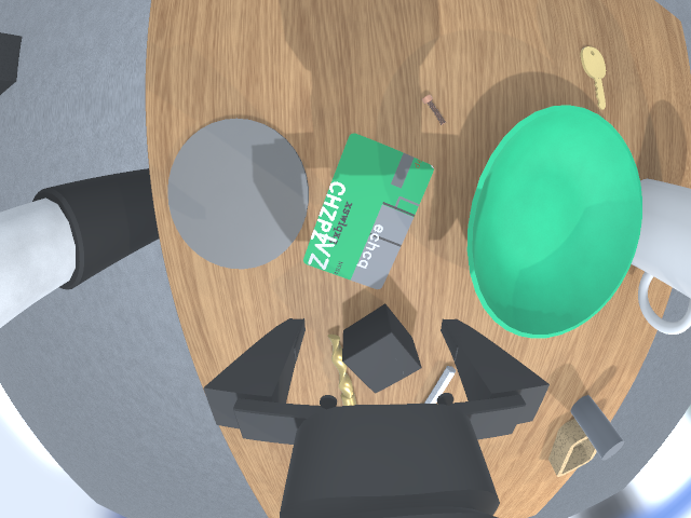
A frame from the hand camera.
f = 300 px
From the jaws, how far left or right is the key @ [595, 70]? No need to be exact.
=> Right 17 cm
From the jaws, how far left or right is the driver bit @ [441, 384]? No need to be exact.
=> Right 6 cm
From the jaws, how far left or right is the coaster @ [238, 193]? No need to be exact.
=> Left 8 cm
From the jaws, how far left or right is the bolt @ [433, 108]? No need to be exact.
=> Right 3 cm
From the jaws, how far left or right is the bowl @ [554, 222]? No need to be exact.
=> Right 13 cm
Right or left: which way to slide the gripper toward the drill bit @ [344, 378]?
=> Left
